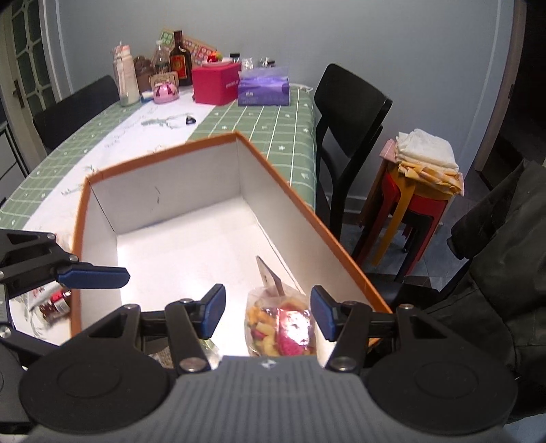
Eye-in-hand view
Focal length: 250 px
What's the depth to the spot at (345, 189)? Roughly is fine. In this image, the depth of the spot at (345, 189) is roughly 0.64 m.
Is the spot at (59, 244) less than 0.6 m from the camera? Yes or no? Yes
